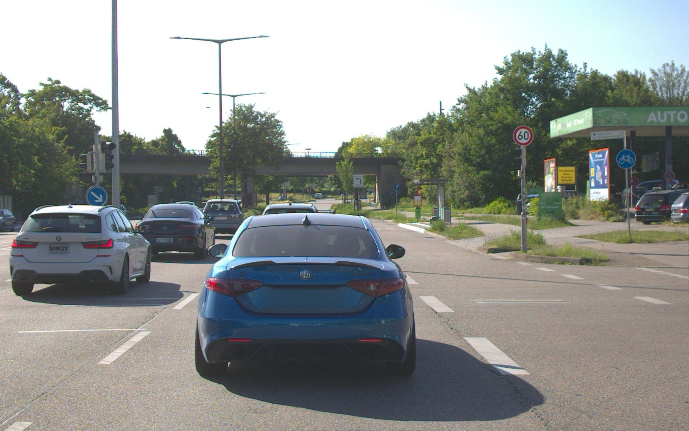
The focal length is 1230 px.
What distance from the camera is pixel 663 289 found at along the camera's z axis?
21.1m

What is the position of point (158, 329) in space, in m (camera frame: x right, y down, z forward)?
(-2.18, 1.39, 14.60)

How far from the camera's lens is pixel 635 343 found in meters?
13.4

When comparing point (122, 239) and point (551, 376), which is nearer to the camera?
point (551, 376)

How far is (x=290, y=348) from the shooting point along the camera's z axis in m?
9.34

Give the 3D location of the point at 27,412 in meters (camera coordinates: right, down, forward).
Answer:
(-2.24, 1.43, 8.77)

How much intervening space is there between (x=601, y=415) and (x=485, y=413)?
0.83 m

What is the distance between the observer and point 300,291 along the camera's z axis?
945 centimetres

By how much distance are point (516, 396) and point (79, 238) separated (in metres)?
10.4

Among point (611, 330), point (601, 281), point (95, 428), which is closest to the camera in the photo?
point (95, 428)

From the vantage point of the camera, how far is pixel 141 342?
13.2m

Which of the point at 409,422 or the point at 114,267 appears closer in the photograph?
the point at 409,422

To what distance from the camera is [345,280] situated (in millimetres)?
9440

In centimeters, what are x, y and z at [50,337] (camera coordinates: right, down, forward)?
(-324, 139, 1368)

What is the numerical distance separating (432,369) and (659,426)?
3.16 meters

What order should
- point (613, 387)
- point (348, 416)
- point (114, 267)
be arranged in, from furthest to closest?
1. point (114, 267)
2. point (613, 387)
3. point (348, 416)

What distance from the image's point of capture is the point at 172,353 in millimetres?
12354

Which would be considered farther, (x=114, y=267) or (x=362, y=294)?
(x=114, y=267)

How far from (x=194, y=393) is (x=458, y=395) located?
210 cm

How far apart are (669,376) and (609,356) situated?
4.41 feet

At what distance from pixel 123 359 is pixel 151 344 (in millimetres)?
1285

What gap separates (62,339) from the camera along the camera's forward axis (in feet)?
44.2

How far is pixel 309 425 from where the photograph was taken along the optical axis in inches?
336
